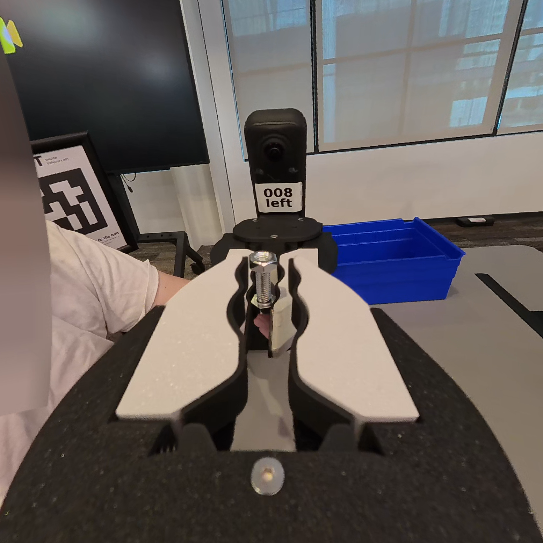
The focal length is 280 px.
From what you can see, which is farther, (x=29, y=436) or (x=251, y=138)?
(x=29, y=436)

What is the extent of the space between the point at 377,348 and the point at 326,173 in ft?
9.573

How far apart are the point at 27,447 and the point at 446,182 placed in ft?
10.671

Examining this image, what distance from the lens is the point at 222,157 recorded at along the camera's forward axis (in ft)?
8.968

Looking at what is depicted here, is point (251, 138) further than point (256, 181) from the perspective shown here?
No

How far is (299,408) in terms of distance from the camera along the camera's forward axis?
72 mm

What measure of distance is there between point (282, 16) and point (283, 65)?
31.8 centimetres

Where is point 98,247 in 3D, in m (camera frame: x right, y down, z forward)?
(-0.244, -0.033, 0.395)

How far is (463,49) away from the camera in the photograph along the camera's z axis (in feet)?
7.671

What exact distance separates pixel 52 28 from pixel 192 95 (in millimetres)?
679

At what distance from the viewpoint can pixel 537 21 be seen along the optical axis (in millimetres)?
2221

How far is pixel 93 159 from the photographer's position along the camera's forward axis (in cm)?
68.3

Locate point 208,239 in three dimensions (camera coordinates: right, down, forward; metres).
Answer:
(-0.664, -0.328, 2.964)

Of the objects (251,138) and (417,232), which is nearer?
(251,138)

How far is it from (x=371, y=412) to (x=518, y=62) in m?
3.453

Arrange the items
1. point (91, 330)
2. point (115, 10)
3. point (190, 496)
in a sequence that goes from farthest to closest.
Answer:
point (115, 10)
point (91, 330)
point (190, 496)

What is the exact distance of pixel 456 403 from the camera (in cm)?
6.5

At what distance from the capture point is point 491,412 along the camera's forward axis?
341 mm

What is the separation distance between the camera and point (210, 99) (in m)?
2.470

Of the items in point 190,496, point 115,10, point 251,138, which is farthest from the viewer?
point 115,10

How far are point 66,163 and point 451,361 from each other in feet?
2.830

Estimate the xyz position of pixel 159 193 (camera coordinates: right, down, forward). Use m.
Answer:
(-1.187, -0.819, 2.991)

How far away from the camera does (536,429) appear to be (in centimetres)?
31.7
